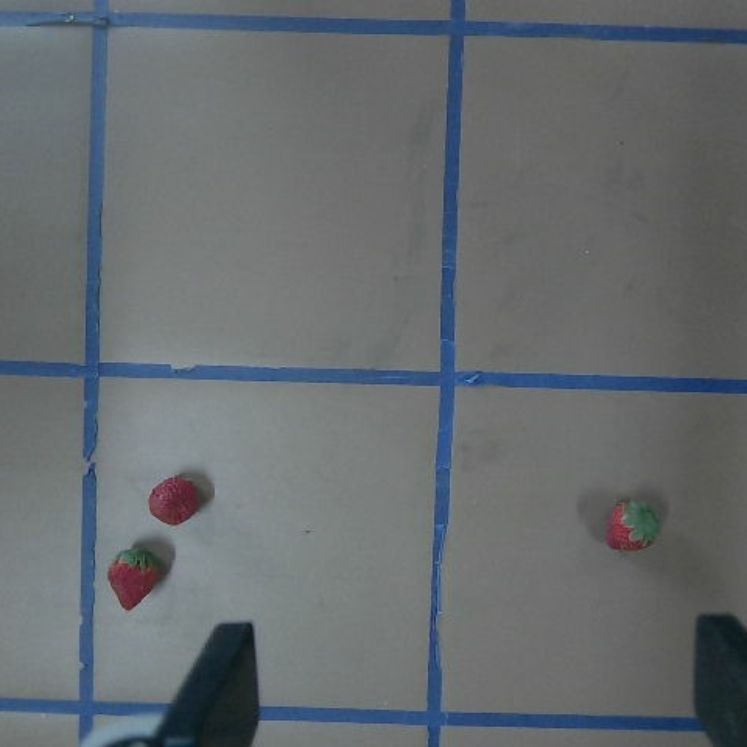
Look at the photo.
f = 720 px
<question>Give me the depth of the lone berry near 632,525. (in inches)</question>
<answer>18.7 inches.</answer>
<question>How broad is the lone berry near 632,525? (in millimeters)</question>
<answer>35 millimeters.</answer>
